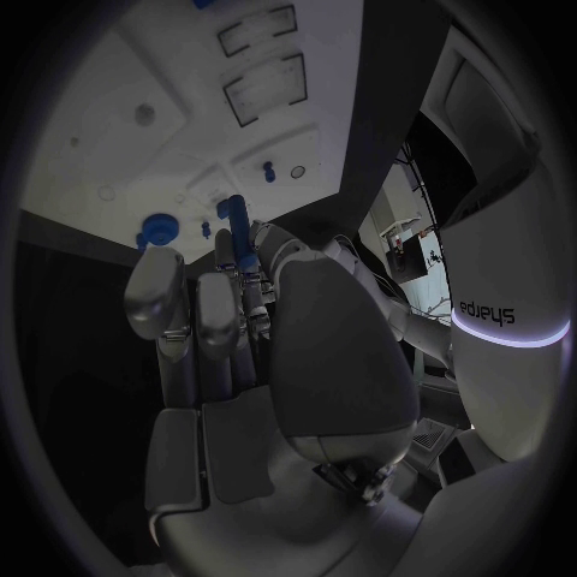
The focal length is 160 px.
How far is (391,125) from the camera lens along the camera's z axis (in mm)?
164

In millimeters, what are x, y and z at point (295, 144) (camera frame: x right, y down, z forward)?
(13, -140, 170)

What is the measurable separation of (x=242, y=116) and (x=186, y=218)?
0.168m

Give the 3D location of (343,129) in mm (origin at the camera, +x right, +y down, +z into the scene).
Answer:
(78, -168, 167)

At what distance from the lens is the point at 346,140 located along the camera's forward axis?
7.28 inches

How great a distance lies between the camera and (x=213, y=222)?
0.860 feet

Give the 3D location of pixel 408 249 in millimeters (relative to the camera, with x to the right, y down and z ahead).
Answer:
(1248, -310, 1340)

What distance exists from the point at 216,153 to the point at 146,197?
0.104 m

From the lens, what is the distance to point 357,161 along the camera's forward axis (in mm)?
232

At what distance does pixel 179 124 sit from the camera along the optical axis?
0.335 ft

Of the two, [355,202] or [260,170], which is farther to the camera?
[355,202]

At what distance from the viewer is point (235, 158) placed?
0.553 feet

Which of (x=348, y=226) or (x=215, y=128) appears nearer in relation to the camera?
(x=215, y=128)

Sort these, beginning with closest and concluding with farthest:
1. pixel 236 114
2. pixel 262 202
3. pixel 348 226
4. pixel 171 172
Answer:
pixel 236 114 → pixel 171 172 → pixel 262 202 → pixel 348 226

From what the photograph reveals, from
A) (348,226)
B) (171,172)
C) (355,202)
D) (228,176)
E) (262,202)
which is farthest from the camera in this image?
(348,226)

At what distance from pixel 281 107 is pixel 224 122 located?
0.059 metres

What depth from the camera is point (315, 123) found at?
15.3 cm

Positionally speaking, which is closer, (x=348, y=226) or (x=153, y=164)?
(x=153, y=164)

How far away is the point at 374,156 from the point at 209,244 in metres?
0.352

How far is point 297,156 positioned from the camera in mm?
189

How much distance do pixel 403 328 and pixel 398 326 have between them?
0.019 metres

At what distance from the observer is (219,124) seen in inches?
4.88

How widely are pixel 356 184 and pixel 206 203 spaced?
0.944 feet
